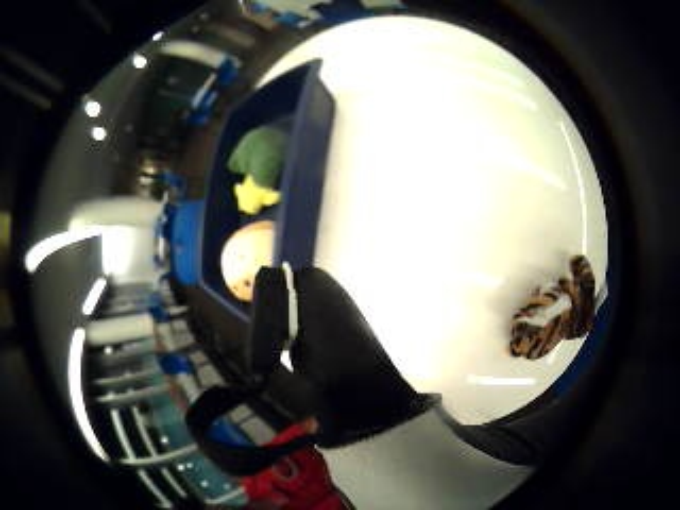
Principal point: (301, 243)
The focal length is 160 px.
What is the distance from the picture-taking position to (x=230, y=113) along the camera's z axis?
298 millimetres

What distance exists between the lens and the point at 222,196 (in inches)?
13.02

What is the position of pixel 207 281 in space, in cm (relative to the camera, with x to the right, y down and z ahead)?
(-20.5, 8.1, 32.0)

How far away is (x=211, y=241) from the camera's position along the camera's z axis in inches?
12.79

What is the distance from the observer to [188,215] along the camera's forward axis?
0.743 m

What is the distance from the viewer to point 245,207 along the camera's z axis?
11.94 inches

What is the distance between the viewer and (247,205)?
299mm

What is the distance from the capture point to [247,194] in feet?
0.963

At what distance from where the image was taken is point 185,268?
695 millimetres

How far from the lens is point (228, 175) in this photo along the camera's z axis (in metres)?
0.333
